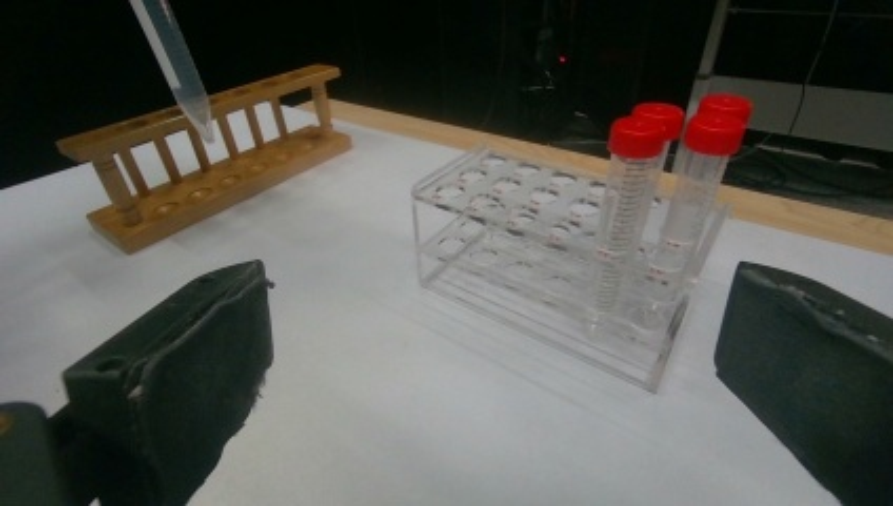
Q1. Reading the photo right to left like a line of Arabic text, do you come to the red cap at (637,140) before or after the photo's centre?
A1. before

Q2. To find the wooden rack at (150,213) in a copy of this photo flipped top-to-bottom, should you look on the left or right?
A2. left

